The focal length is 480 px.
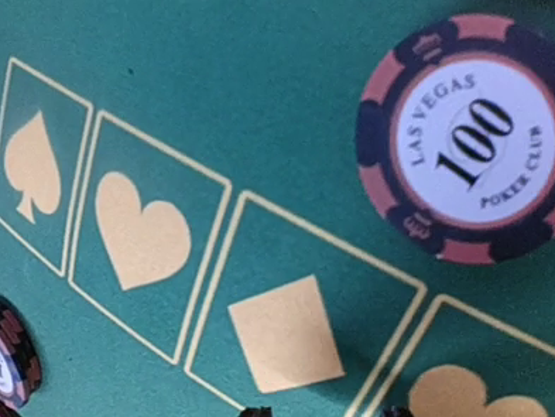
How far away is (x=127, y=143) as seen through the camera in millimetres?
112

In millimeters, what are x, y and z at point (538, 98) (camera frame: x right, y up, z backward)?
(39, 16, -63)

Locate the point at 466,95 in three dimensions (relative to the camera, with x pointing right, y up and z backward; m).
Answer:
(0.029, 0.017, -0.068)

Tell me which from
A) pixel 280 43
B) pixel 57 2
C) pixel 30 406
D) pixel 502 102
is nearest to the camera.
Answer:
pixel 502 102

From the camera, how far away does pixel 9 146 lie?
0.446ft

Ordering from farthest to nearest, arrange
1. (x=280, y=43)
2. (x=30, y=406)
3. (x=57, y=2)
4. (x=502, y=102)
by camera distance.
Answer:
(x=30, y=406) > (x=57, y=2) > (x=280, y=43) > (x=502, y=102)

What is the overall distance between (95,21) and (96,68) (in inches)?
0.47

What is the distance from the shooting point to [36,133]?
0.420 ft

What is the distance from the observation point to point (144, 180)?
11.2cm

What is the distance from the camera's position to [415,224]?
7.6 centimetres

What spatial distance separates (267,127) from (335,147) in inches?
0.58

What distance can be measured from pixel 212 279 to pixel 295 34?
5.7 centimetres

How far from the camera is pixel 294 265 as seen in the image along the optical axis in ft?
0.326

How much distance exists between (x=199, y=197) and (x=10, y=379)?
117mm

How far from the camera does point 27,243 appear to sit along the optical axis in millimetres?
142

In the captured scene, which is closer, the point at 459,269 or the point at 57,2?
the point at 459,269

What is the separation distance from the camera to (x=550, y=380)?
8.1cm

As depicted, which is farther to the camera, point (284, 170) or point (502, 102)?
point (284, 170)

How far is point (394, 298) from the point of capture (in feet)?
0.300

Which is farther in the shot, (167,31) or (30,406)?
(30,406)

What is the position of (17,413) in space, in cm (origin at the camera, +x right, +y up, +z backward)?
(-11.7, -9.2, -18.1)

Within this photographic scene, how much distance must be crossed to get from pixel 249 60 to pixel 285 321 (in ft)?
0.184
